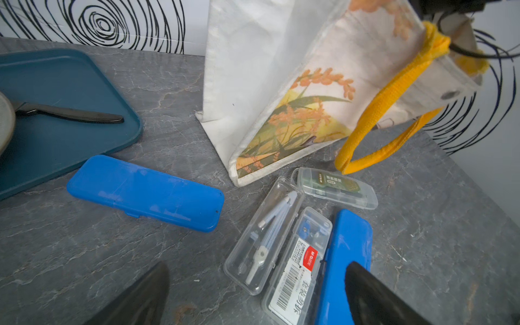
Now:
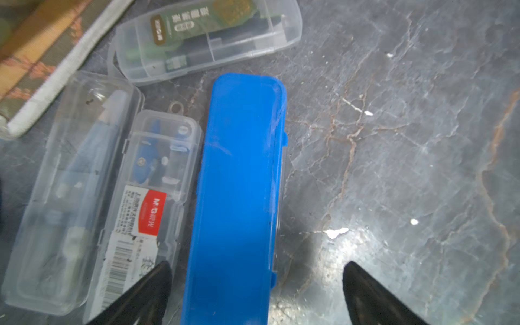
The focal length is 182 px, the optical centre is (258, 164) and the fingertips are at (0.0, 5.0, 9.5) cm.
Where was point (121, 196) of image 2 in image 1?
[296, 242]
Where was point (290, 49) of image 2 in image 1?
[367, 210]
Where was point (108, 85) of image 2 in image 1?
[291, 186]
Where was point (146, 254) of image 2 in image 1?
[305, 279]
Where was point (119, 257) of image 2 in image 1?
[291, 274]
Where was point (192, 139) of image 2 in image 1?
[330, 231]
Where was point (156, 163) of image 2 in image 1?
[312, 234]
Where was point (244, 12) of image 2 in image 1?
[355, 188]
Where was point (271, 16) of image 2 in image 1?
[364, 194]
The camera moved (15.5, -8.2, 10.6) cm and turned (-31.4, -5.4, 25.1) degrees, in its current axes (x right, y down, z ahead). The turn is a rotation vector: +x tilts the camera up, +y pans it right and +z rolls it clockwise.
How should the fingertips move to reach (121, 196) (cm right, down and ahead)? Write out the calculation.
Match in image 1: (296, 242)
Lens distortion: small
With the camera's turn undone = (296, 242) rotated by (31.4, 5.4, -25.1) degrees = (319, 115)
Parallax in x = 319 - 121 = 198 px
Pixels from centre = 319 - 258 = 61 px
Depth = (focal length · move right - pixels from centre · move ahead) / parallax = (182 · 15.5 - 61 · 10.6) / 198 = (2821 - 646.6) / 198 = 2174.4 / 198 = 11.0 cm
Right of the camera = (x - centre x) · depth / focal length = (121 - 258) · 11.0 / 182 = -8.3 cm
Down from the camera = (y - centre y) · depth / focal length = (196 - 164) · 11.0 / 182 = 1.9 cm
From the fingertips = (right, down, depth) - fingertips = (-8.3, 1.9, 11.0) - (0.0, 5.0, 9.5) = (-8.3, -3.1, 1.5) cm
Between the fingers? no
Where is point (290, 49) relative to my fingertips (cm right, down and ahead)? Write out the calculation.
Match in image 1: (367, 210)
Lens distortion: small
With the camera's turn undone = (367, 210) rotated by (31.4, 5.4, -25.1) degrees = (390, 45)
Parallax in x = 390 - 290 = 100 px
Pixels from centre = 390 - 258 = 132 px
Depth = (focal length · move right - pixels from centre · move ahead) / parallax = (182 · 15.5 - 132 · 10.6) / 100 = (2821 - 1399.2) / 100 = 1421.8 / 100 = 14.2 cm
Right of the camera ≈ 2.5 cm
Down from the camera ≈ -8.4 cm
From the fingertips = (right, down, depth) - fingertips = (2.5, -8.4, 14.2) - (0.0, 5.0, 9.5) = (2.5, -13.4, 4.7) cm
Between the fingers? no
